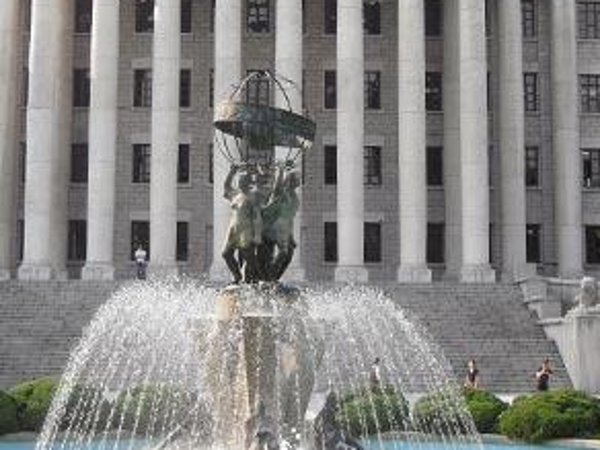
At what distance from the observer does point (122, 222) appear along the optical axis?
164 ft

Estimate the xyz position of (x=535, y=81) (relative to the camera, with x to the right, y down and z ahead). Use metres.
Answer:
(10.83, -6.67, 53.20)

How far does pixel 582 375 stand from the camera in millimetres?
33064

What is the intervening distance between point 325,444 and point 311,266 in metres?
35.2

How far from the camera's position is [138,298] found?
30.7 metres

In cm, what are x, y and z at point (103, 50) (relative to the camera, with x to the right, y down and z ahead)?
(-776, -691, 4418)

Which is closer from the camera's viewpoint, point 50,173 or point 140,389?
point 140,389

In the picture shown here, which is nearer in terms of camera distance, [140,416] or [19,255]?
[140,416]

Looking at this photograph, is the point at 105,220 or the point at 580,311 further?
the point at 105,220

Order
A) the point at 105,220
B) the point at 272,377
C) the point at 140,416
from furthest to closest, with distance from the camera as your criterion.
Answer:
the point at 105,220, the point at 140,416, the point at 272,377

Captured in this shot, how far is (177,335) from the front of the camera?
83.5ft

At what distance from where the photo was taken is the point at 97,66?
1739 inches

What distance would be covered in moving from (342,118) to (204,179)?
26.4 ft

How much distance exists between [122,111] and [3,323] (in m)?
16.7

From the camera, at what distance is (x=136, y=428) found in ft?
71.2

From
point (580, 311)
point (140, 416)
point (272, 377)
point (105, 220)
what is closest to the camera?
point (272, 377)

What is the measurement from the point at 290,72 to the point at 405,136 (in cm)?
525

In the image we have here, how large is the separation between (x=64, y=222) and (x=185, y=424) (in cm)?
3312

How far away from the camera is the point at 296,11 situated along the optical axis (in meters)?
45.2

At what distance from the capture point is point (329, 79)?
170 ft

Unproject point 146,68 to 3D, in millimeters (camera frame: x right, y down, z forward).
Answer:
(-6961, -7104, 50974)

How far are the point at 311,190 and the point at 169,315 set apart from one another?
30.0 meters

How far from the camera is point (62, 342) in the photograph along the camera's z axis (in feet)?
115
